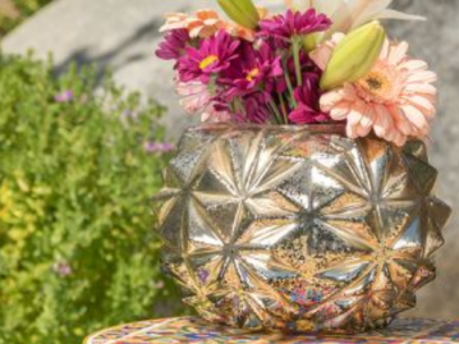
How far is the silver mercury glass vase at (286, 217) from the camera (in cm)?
391.8
